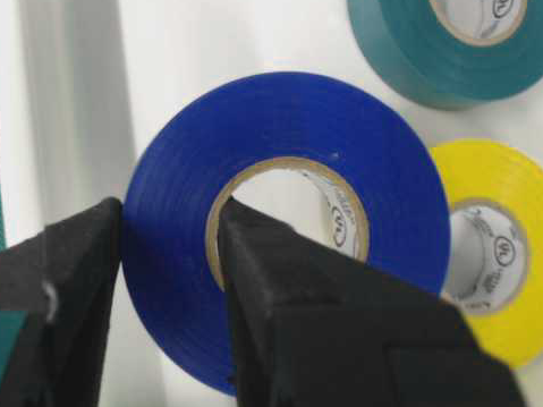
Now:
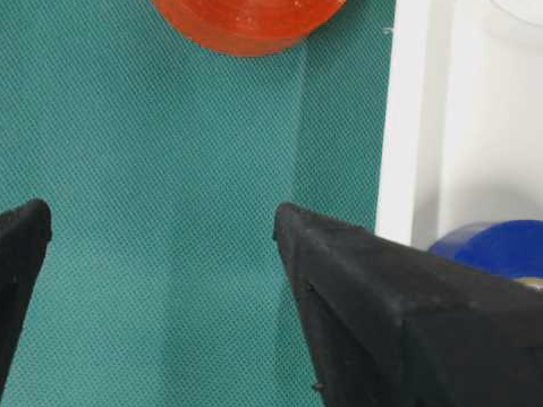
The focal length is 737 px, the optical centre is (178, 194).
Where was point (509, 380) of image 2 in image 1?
on the gripper
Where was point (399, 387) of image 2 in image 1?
on the gripper
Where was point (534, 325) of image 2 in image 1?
on the gripper
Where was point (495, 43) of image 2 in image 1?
out of view
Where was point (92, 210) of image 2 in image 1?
out of view
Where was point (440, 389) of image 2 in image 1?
on the gripper
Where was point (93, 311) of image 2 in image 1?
out of view
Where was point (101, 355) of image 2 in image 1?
out of view
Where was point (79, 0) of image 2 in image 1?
out of view
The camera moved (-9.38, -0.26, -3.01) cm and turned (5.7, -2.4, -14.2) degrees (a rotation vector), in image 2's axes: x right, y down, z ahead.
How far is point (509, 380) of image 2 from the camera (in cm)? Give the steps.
Same point in image 1: it moves with the camera, so can't triangulate
Depth by eye ≈ 7.9 cm
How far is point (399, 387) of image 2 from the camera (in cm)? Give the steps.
Same point in image 1: it moves with the camera, so can't triangulate
Depth by eye ≈ 10.1 cm
